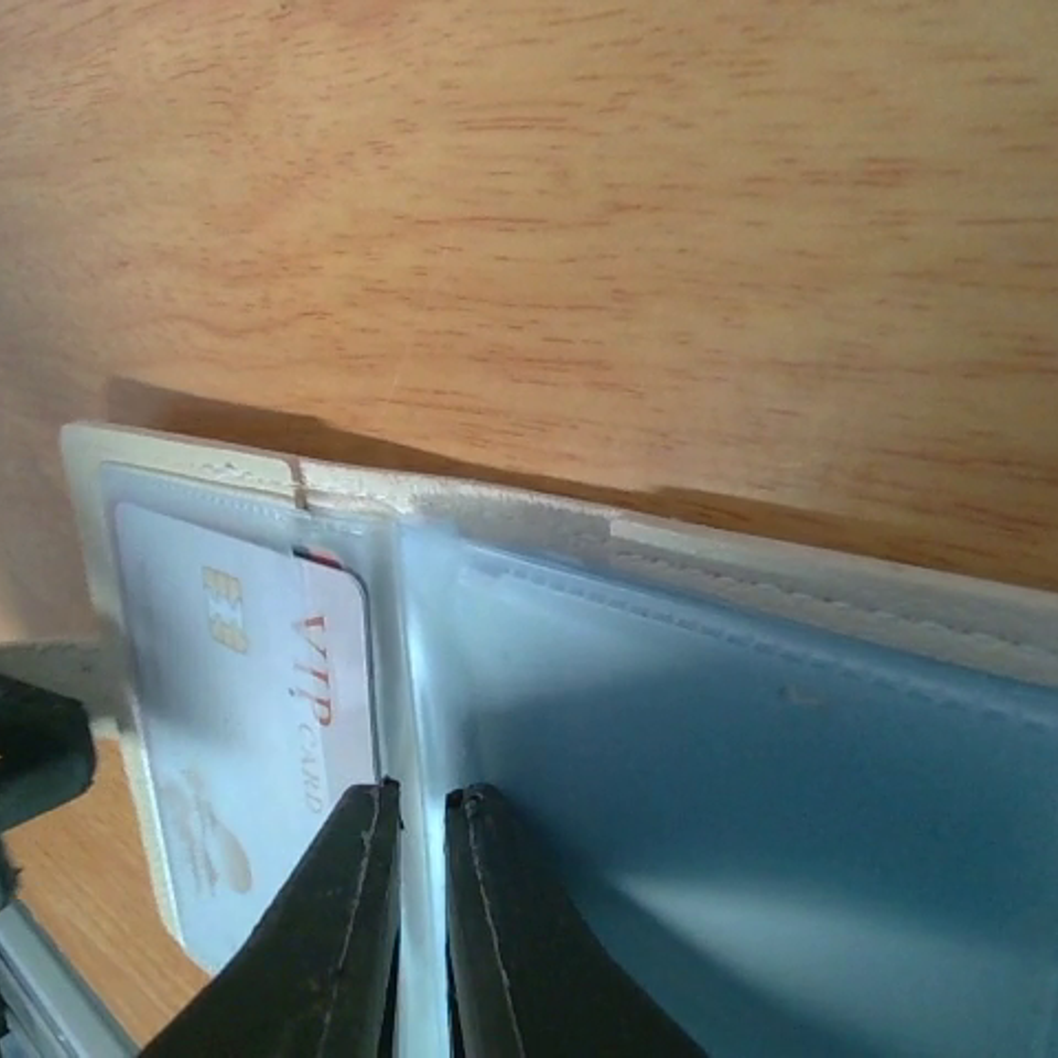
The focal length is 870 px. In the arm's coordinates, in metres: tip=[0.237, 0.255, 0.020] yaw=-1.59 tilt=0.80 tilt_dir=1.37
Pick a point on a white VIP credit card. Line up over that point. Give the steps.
White VIP credit card: at (250, 640)
Where the gripper would land: (444, 816)
Offset right in the picture ≈ -0.034 m
Offset up in the picture ≈ 0.010 m
Picture right, in the arm's axes = (cos(yaw), sin(yaw)) = (cos(-1.59), sin(-1.59)) = (-0.019, -1.000)
Picture up, in the arm's axes = (-sin(yaw), cos(yaw)) = (1.000, -0.019)
Move = offset right × picture right + offset up × picture up = -0.034 × (-0.019, -1.000) + 0.010 × (1.000, -0.019) = (0.011, 0.034) m
Target = tip + move = (0.237, 0.255) + (0.011, 0.034) = (0.248, 0.289) m
Length of the move = √(0.011² + 0.034²) = 0.036 m
Lined up to begin with (within 0.02 m)? 0.036 ≥ 0.02, so no
